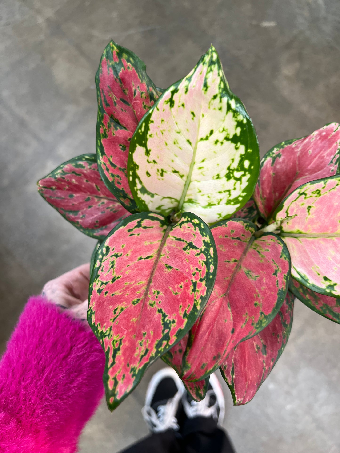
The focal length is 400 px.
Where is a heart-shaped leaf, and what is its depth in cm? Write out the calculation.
Pixel: (147, 292)
Endpoints: (108, 404), (186, 212)
Size in the image = √((186 − 108)² + (404 − 212)²) = 207 px
Physical size ≈ 16.6 cm
Depth = focal length × physical size ÷ size in the image = 400 × 16.6 ÷ 207 = 32.1 cm
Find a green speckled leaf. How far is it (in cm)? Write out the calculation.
Pixel: (194, 149)
Endpoints: (181, 211), (215, 49)
Size in the image = √((215 − 181)² + (211 − 49)²) = 166 px
Physical size ≈ 13.6 cm
Depth = focal length × physical size ÷ size in the image = 400 × 13.6 ÷ 166 = 32.8 cm
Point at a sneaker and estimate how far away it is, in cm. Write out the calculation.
Pixel: (163, 401)
Endpoints: (158, 432), (169, 367)
Size in the image = √((169 − 158)² + (432 − 367)²) = 66 px
Physical size ≈ 13.7 cm
Depth = focal length × physical size ÷ size in the image = 400 × 13.7 ÷ 66 = 83.0 cm
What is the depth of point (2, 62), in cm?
85.1
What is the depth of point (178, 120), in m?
0.312
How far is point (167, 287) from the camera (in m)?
0.320
